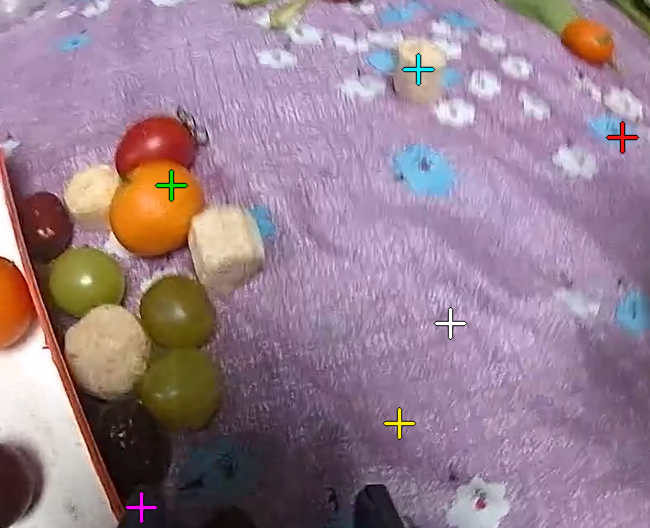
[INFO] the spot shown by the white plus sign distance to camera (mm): 173
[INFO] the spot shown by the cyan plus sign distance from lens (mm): 225
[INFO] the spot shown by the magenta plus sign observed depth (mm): 95
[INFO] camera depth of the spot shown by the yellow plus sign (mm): 153
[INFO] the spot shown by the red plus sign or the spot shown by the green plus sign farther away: spot shown by the red plus sign
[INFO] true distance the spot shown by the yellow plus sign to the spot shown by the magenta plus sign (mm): 85
